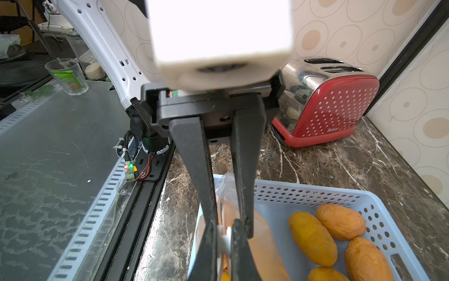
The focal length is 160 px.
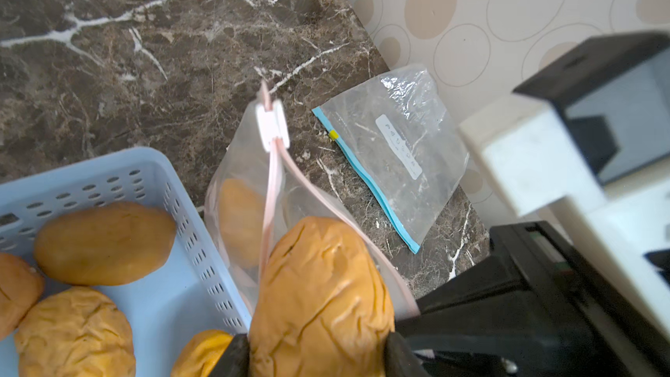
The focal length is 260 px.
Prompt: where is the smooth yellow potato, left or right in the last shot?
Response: left

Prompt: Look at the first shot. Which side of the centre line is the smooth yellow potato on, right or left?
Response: right

